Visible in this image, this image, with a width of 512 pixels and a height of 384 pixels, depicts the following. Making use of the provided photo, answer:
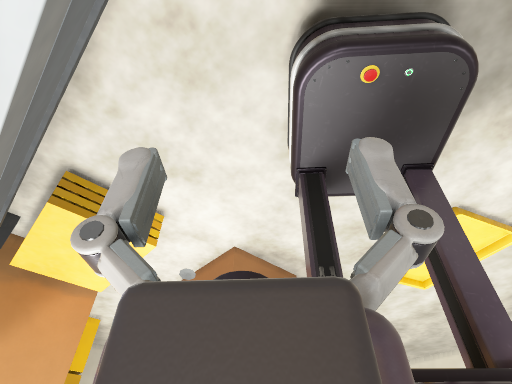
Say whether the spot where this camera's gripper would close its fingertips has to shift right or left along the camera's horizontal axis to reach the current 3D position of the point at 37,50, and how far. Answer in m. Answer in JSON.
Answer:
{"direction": "left", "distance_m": 0.142}

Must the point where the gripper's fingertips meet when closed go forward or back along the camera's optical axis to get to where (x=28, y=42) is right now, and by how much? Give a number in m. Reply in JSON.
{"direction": "forward", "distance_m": 0.066}

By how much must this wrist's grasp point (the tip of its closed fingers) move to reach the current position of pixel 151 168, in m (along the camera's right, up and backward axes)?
(-0.036, -0.005, 0.010)

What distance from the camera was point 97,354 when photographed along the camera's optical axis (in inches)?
130.40

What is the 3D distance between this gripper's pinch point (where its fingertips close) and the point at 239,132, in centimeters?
118.3

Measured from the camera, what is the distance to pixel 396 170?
0.100m

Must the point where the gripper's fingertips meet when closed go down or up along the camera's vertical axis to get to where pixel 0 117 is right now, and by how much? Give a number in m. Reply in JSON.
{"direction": "up", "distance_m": 0.040}

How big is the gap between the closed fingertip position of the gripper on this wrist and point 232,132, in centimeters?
118.5

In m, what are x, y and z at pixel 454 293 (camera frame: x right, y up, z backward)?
(0.490, -0.251, -0.775)

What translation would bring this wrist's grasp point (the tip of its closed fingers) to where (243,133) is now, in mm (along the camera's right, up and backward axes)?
(-51, 226, -1162)

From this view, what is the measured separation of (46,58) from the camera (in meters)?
0.238

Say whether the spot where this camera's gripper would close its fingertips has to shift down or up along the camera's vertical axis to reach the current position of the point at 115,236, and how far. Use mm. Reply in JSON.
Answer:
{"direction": "down", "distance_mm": 26}

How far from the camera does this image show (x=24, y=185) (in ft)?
5.015

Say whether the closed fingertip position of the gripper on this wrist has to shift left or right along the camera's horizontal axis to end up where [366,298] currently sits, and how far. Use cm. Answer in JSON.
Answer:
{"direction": "right", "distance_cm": 2.7}

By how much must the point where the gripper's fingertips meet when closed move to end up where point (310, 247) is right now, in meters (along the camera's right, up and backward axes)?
(0.149, -0.164, -0.733)

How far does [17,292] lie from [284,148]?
5.389ft

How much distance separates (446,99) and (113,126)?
1.167 m

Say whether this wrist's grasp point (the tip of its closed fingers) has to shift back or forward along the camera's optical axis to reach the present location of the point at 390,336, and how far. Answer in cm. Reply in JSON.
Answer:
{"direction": "back", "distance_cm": 6.4}

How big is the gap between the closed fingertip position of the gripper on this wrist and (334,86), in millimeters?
787

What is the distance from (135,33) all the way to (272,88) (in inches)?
18.92
